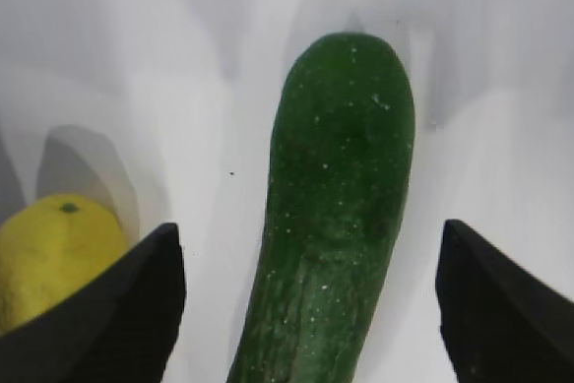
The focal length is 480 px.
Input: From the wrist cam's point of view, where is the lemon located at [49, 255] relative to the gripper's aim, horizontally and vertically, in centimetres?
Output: 8.7 cm left and 2.7 cm down.
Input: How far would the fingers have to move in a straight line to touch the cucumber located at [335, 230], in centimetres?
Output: About 1.6 cm.
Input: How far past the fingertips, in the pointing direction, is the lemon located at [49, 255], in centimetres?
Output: About 4.0 cm.
